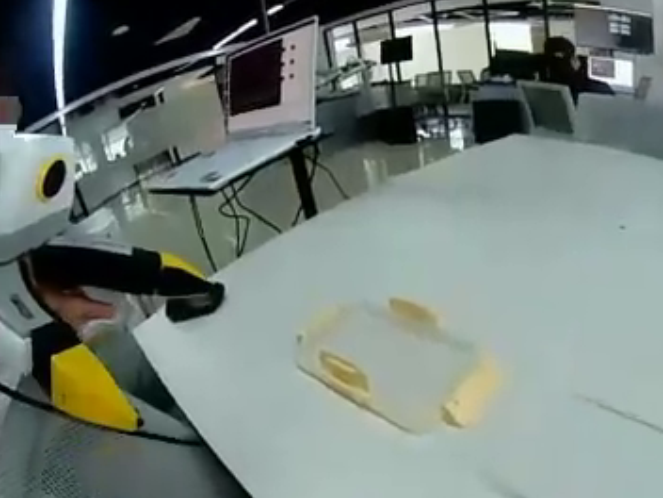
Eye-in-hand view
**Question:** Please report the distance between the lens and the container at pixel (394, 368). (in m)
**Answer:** 0.339 meters

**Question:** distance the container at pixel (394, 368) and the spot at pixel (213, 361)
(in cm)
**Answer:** 21.0 centimeters

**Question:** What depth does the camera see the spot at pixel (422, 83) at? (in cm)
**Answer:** 558.4 centimeters

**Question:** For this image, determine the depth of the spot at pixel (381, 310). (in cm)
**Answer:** 42.7 centimeters

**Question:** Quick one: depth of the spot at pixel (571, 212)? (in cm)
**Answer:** 55.6 centimeters

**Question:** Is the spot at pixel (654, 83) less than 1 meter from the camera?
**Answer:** no

